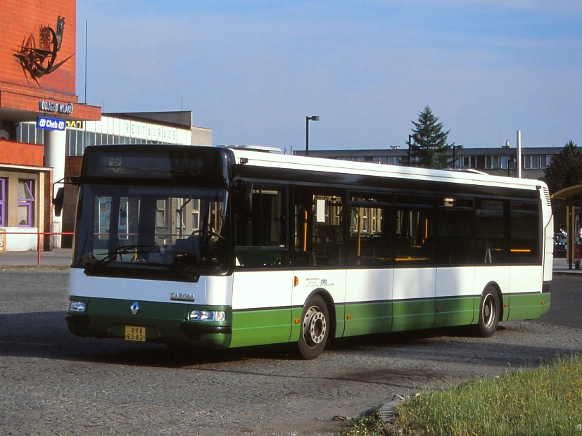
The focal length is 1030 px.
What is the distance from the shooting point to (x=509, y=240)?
57.9ft

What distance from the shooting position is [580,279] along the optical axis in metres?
37.3

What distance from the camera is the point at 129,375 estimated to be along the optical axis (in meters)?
10.9

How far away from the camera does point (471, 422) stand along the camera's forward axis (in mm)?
7684

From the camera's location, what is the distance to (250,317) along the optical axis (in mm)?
12017

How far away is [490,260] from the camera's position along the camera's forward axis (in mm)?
17102

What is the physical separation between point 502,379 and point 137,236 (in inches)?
177

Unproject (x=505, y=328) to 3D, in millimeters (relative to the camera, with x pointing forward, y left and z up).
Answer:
(19209, -4000, -2052)

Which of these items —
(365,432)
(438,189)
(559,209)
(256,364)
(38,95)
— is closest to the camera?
(365,432)

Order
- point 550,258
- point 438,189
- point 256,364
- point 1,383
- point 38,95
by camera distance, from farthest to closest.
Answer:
point 38,95 > point 550,258 > point 438,189 > point 256,364 > point 1,383

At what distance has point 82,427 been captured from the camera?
26.2 ft

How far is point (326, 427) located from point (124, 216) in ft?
15.5

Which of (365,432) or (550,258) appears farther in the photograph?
(550,258)

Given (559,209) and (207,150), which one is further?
(559,209)

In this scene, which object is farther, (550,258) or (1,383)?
(550,258)

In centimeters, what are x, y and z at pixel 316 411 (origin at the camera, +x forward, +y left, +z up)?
(909, -22, -170)

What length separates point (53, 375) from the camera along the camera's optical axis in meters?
10.8

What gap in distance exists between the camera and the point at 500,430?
7317 mm

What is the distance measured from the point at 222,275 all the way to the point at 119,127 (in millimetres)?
65881

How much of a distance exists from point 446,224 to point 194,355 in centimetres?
483

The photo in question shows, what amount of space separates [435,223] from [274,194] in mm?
3967

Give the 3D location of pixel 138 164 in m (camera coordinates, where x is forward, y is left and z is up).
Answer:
(12.23, 1.80, 0.63)

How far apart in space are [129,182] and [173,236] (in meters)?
0.95
